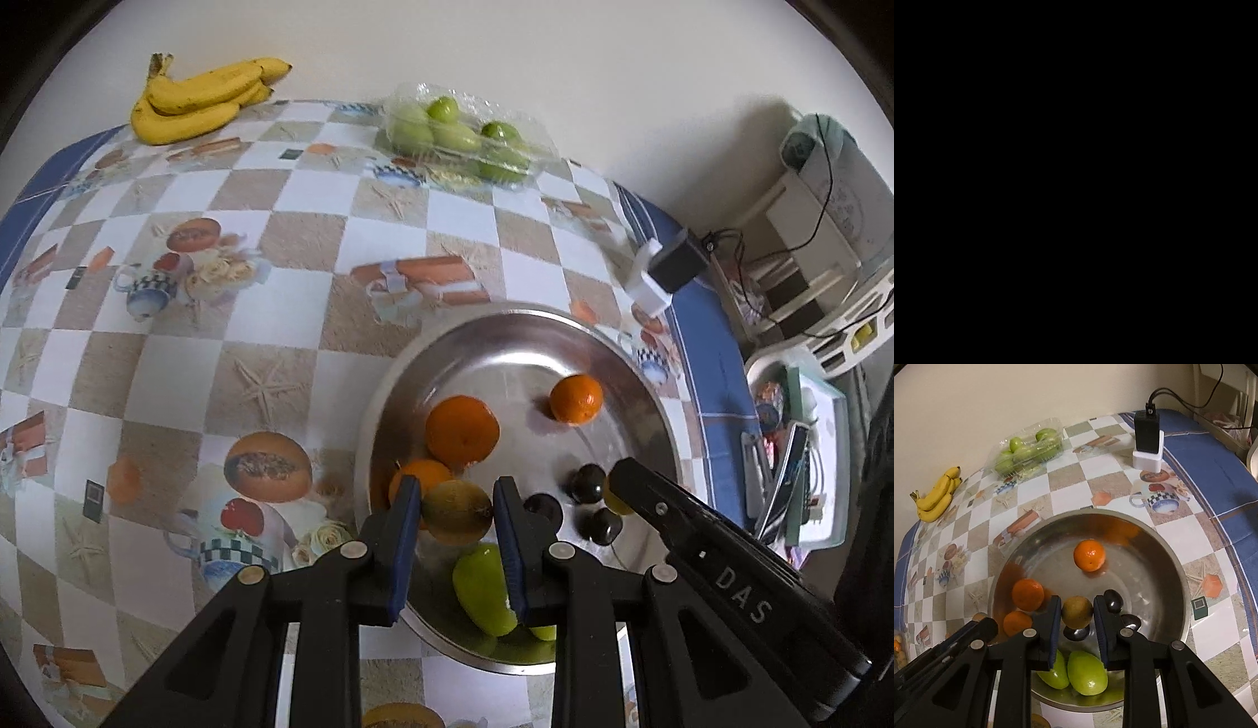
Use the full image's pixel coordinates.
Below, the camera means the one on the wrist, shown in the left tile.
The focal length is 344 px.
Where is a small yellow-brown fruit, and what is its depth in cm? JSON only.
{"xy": [458, 510], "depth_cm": 11.4}
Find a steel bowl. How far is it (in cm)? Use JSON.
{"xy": [502, 331], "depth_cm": 22.5}
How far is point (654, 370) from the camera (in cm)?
29.7
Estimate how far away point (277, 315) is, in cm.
20.1
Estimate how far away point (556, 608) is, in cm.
6.4
